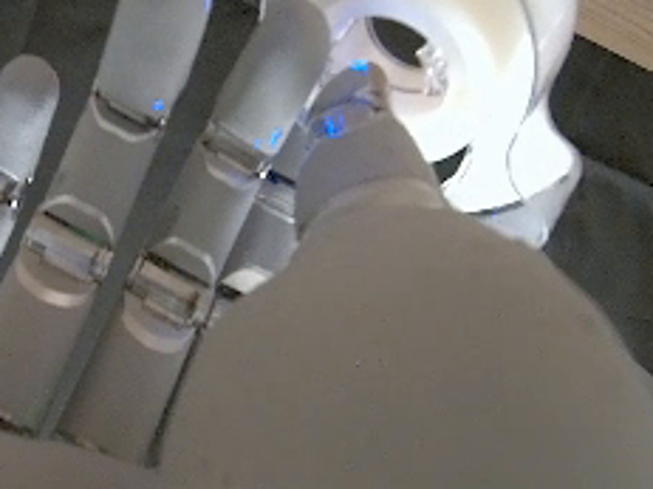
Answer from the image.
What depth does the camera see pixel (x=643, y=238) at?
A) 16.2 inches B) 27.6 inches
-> B
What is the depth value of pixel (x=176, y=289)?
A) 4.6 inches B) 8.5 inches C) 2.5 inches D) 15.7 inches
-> A
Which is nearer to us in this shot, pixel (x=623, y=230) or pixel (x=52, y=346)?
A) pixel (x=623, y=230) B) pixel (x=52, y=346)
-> B
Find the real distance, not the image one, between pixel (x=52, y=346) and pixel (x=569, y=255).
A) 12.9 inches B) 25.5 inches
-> B
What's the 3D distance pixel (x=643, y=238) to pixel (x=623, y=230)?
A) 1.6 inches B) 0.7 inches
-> B
